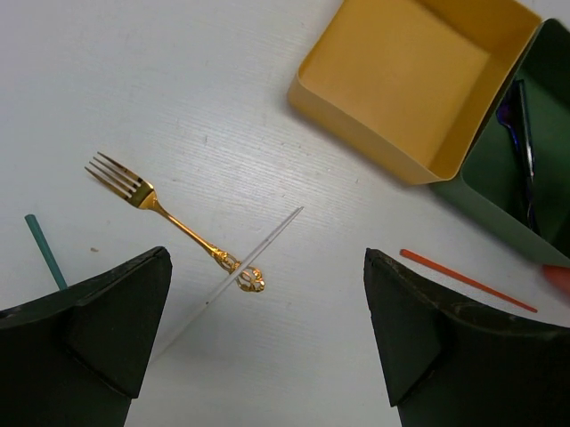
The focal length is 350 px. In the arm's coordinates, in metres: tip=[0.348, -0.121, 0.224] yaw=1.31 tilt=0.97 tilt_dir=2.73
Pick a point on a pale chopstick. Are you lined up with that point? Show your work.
Pale chopstick: at (240, 267)
Spot straight below the gripper: (231, 247)
Gap right in the image ≈ 0.009 m
Gap up in the image ≈ -0.019 m
Image right, in the arm's axes = (cos(yaw), sin(yaw)) = (cos(1.31), sin(1.31)) = (0.258, 0.966)
Image up, in the arm's axes = (-sin(yaw), cos(yaw)) = (-0.966, 0.258)
Move = gap right × image right + gap up × image up = 0.009 × (0.258, 0.966) + (-0.019) × (-0.966, 0.258) = (0.021, 0.004) m
Target = tip + move = (0.348, -0.121) + (0.021, 0.004) = (0.369, -0.117) m
Length of the move = √(0.021² + 0.004²) = 0.021 m
Lined up (within 0.02 m)? 0.021 ≥ 0.02, so no
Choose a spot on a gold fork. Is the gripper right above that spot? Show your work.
Gold fork: at (174, 222)
Spot straight below the gripper: (231, 247)
Gap right in the image ≈ -0.056 m
Gap up in the image ≈ 0.025 m
Image right, in the arm's axes = (cos(yaw), sin(yaw)) = (cos(1.31), sin(1.31)) = (0.258, 0.966)
Image up, in the arm's axes = (-sin(yaw), cos(yaw)) = (-0.966, 0.258)
Move = gap right × image right + gap up × image up = -0.056 × (0.258, 0.966) + 0.025 × (-0.966, 0.258) = (-0.039, -0.048) m
Target = tip + move = (0.348, -0.121) + (-0.039, -0.048) = (0.309, -0.169) m
Length of the move = √((-0.039)² + (-0.048)²) = 0.062 m
Lined up (within 0.02 m)? 0.062 ≥ 0.02, so no
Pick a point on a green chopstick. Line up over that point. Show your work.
Green chopstick: at (44, 252)
Spot straight below the gripper: (231, 247)
Gap right in the image ≈ -0.175 m
Gap up in the image ≈ -0.003 m
Image right, in the arm's axes = (cos(yaw), sin(yaw)) = (cos(1.31), sin(1.31)) = (0.258, 0.966)
Image up, in the arm's axes = (-sin(yaw), cos(yaw)) = (-0.966, 0.258)
Move = gap right × image right + gap up × image up = -0.175 × (0.258, 0.966) + (-0.003) × (-0.966, 0.258) = (-0.042, -0.170) m
Target = tip + move = (0.348, -0.121) + (-0.042, -0.170) = (0.306, -0.291) m
Length of the move = √((-0.042)² + (-0.170)²) = 0.175 m
Already lined up (within 0.02 m)? 0.175 ≥ 0.02, so no
